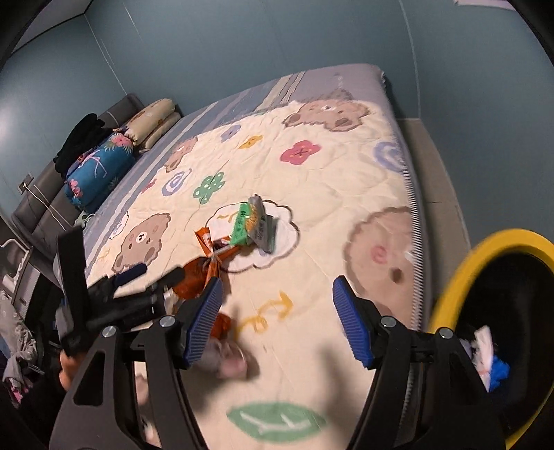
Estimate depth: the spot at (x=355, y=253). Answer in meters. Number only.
0.238
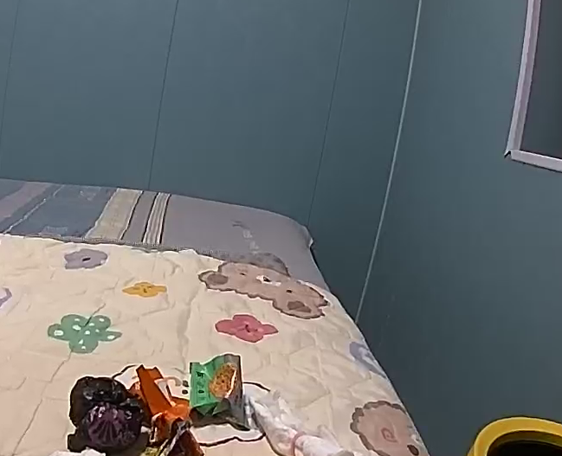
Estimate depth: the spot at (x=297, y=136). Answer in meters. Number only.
1.918
